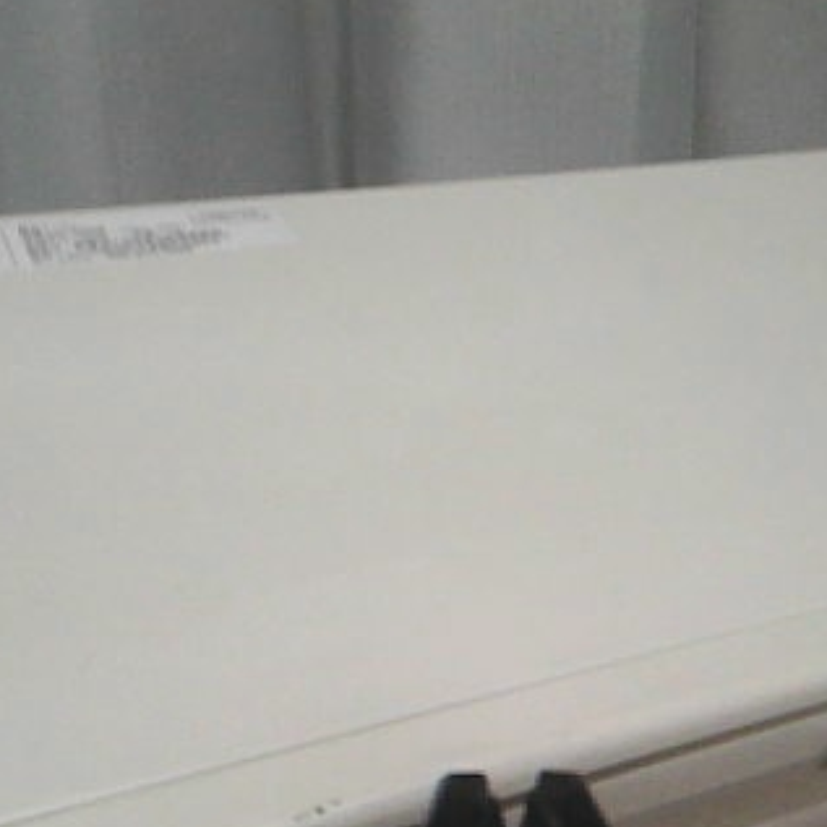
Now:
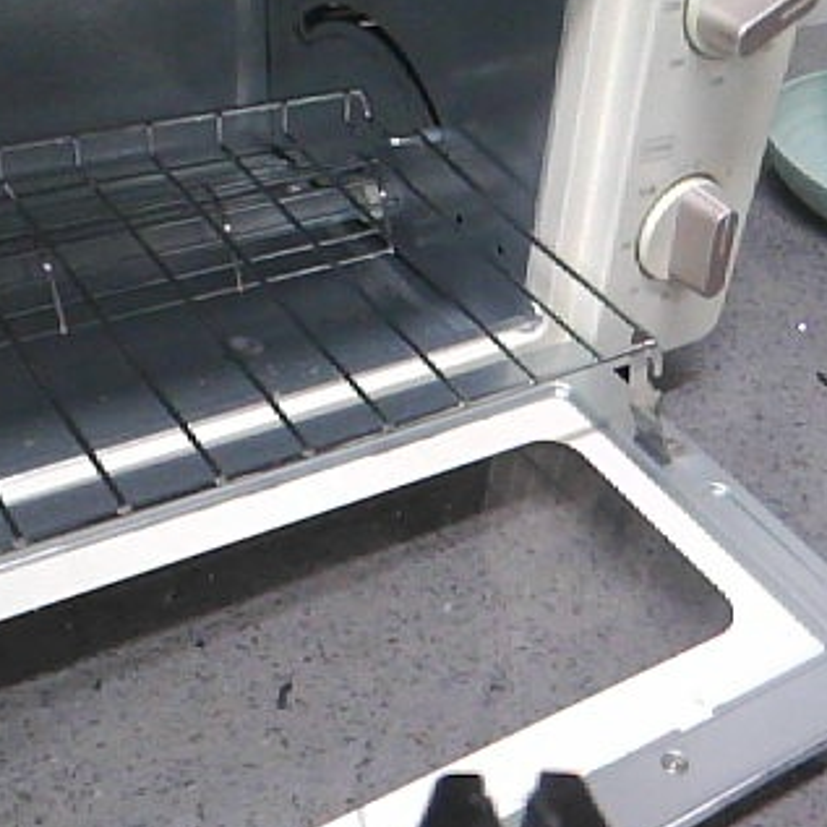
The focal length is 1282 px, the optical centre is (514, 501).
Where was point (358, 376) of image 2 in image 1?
out of view
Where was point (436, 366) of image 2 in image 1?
out of view
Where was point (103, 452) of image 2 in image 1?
out of view
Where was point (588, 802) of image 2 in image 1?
on the gripper
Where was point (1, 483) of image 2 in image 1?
out of view
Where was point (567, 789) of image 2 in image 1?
on the gripper
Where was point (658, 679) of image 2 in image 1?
out of view
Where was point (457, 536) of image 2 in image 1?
out of view
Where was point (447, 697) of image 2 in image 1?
out of view
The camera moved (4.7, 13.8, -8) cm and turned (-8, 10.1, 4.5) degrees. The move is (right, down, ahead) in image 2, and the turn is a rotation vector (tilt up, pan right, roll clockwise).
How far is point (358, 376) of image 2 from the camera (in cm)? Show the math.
Same point in image 1: out of view, so can't triangulate
Depth by eye: about 40.4 cm
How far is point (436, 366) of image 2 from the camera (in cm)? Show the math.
Same point in image 1: out of view, so can't triangulate
Depth by eye: about 40.5 cm
